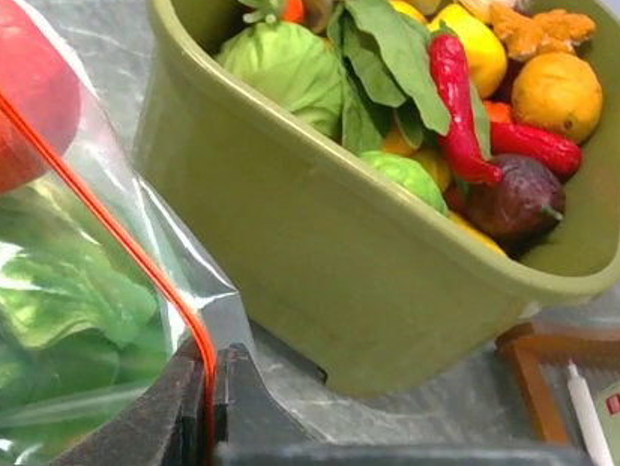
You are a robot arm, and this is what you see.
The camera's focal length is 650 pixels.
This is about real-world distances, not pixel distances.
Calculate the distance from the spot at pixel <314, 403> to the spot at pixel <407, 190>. 159 millimetres
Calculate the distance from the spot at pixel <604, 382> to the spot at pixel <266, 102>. 357 millimetres
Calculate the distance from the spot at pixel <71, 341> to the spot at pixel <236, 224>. 204 millimetres
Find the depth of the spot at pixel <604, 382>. 498 millimetres
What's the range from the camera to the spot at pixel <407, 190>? 322 millimetres
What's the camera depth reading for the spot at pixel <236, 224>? 348 millimetres
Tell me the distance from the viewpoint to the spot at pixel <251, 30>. 419 millimetres
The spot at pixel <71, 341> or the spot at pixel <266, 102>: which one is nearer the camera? the spot at pixel <71, 341>
